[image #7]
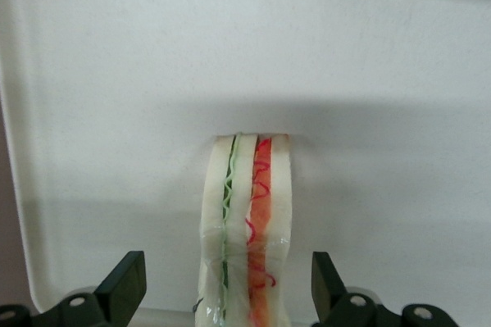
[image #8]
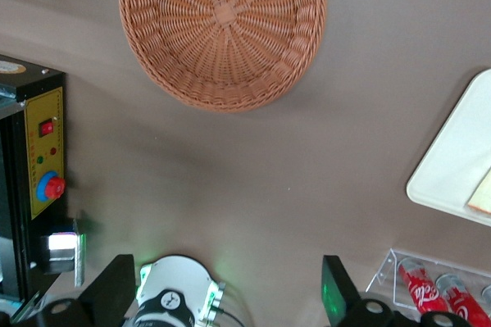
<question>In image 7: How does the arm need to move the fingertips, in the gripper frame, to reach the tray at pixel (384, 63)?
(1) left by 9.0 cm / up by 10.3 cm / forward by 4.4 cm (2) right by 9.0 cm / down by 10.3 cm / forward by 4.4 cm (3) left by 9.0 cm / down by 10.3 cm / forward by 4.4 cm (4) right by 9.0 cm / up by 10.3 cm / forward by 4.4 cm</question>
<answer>(4) right by 9.0 cm / up by 10.3 cm / forward by 4.4 cm</answer>
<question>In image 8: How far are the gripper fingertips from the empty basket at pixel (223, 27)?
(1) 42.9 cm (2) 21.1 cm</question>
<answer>(1) 42.9 cm</answer>
